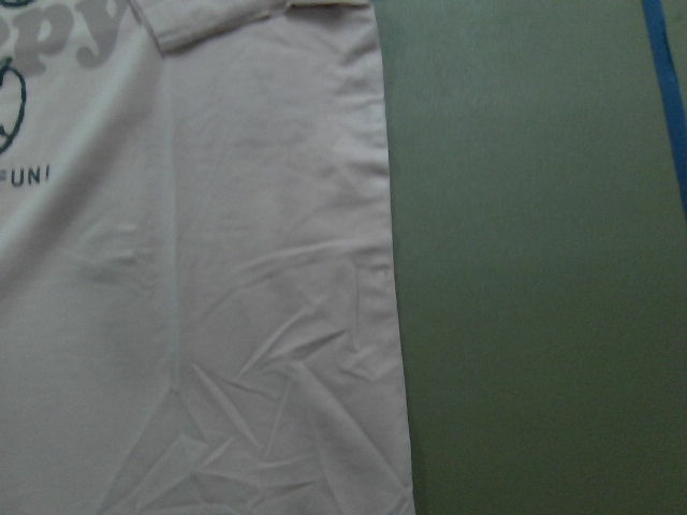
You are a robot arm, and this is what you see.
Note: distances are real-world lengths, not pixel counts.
The spot at pixel <465, 352> lies at a distance from the spot at pixel <185, 268> of about 14.7 cm.
The estimated depth of the spot at pixel <480, 115> from the camera is 25.8 cm.
Measured point to point, the spot at pixel <639, 44> and the spot at pixel <28, 255> are 33.9 cm apart.
From where the picture was taken, the spot at pixel <639, 44> is about 25.8 cm away.
In this image, the depth of the spot at pixel <465, 352> is roughly 24.0 cm.
The z-distance from the camera to the spot at pixel <28, 255> is 26.2 cm.
The camera depth at the spot at pixel <394, 405> is 23.8 cm.
